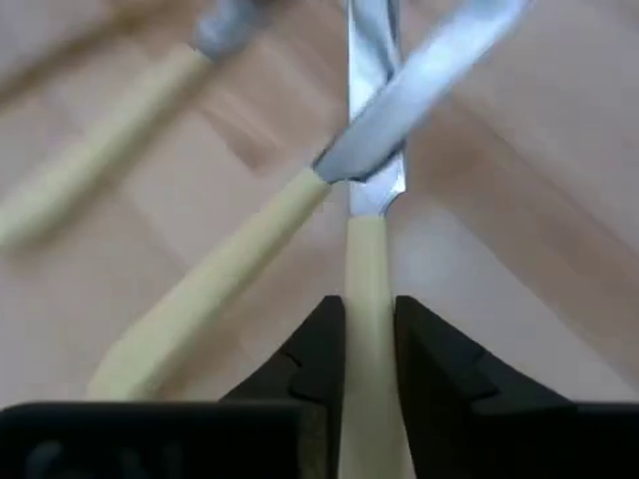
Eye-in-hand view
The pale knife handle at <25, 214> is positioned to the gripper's left.
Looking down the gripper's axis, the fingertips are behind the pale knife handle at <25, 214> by 6.7 centimetres.
